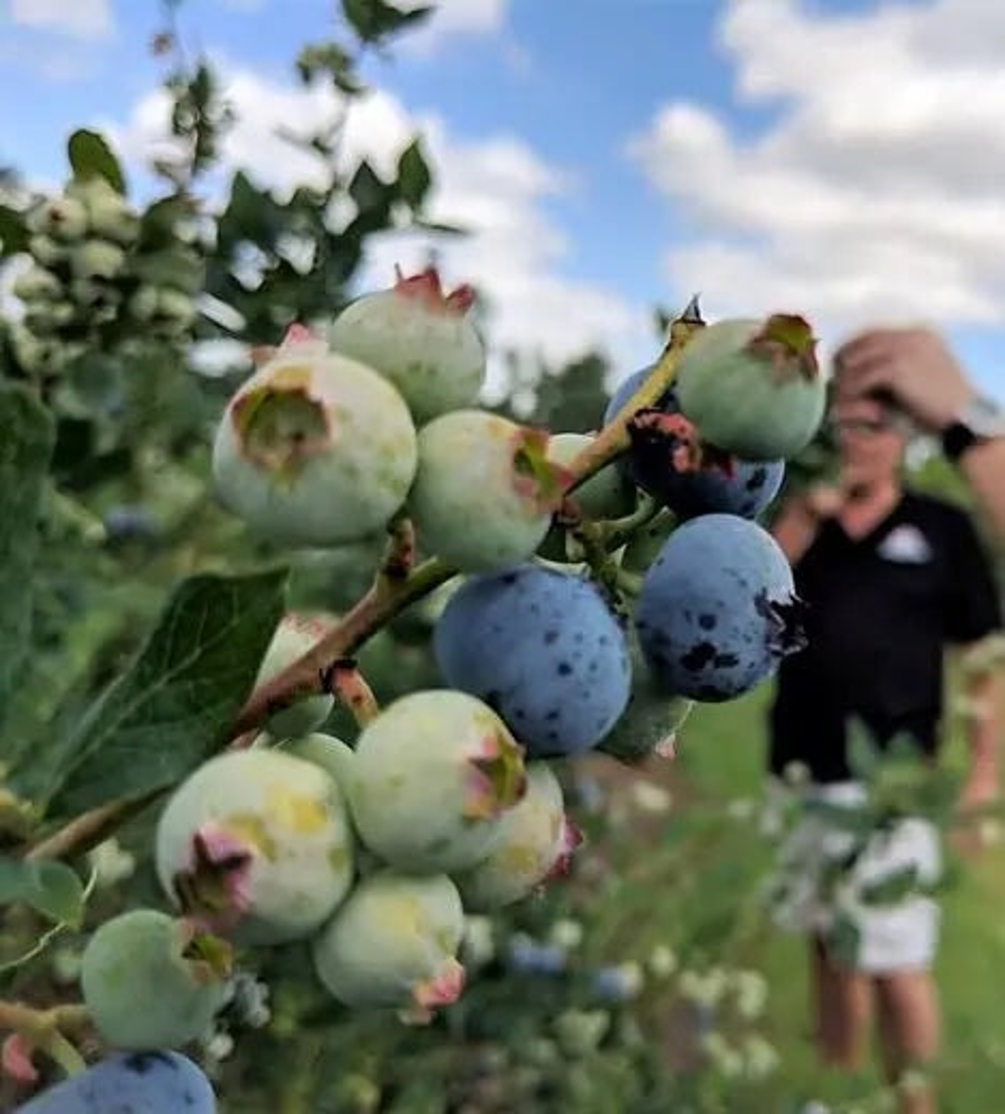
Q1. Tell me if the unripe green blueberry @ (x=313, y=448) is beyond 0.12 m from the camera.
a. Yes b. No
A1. a

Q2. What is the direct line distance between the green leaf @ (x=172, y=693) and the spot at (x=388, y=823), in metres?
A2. 0.021 m

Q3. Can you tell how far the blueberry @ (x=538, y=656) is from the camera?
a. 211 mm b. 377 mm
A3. a

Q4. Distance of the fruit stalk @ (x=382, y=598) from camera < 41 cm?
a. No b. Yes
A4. b

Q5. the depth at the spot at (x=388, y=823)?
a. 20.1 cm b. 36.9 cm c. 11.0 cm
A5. a

